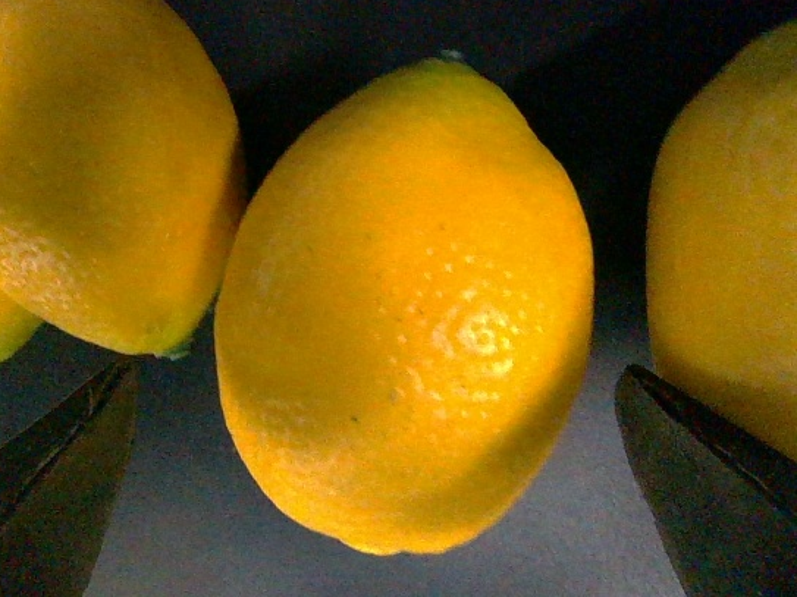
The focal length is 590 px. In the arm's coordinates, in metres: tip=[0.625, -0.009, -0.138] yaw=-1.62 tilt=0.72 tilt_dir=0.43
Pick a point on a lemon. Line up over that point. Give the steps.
Lemon: at (404, 304)
Where the gripper would land: (373, 383)
Gap right in the picture ~ 0.010 m
Gap up in the picture ~ 0.014 m
Picture right, in the arm's axes = (cos(yaw), sin(yaw)) = (cos(-1.62), sin(-1.62)) = (-0.049, -0.999)
Picture up, in the arm's axes = (-sin(yaw), cos(yaw)) = (0.999, -0.049)
Move = gap right * picture right + gap up * picture up = 0.010 * (-0.049, -0.999) + 0.014 * (0.999, -0.049) = (0.013, -0.011) m
Target = tip + move = (0.625, -0.009) + (0.013, -0.011) = (0.638, -0.020) m
Distance to move = sqrt(0.013**2 + (-0.011)**2) = 0.017 m
Lined up already (within 0.02 m)? 0.017 < 0.02, so yes
